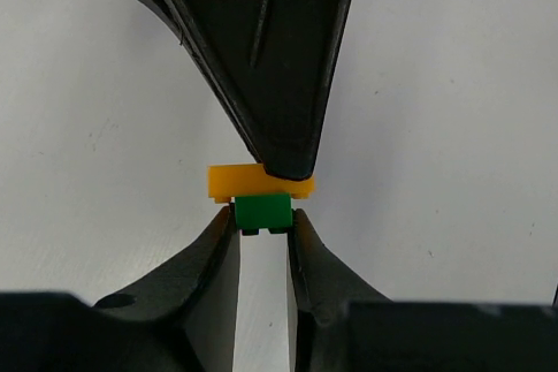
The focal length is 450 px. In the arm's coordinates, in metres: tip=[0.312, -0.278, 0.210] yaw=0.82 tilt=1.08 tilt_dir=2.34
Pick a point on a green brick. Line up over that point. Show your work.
Green brick: at (262, 211)
Spot straight below the gripper: (264, 216)
Gap right in the picture ≈ -0.001 m
Gap up in the picture ≈ 0.000 m
Picture right, in the arm's axes = (cos(yaw), sin(yaw)) = (cos(0.82), sin(0.82)) = (0.682, 0.731)
Picture up, in the arm's axes = (-sin(yaw), cos(yaw)) = (-0.731, 0.682)
Move = gap right · picture right + gap up · picture up = -0.001 · (0.682, 0.731) + 0.000 · (-0.731, 0.682) = (-0.001, -0.001) m
Target = tip + move = (0.312, -0.278) + (-0.001, -0.001) = (0.311, -0.279) m
Distance to move = √((-0.001)² + (-0.001)²) = 0.001 m
Already lined up (within 0.02 m)? 0.001 < 0.02, so yes
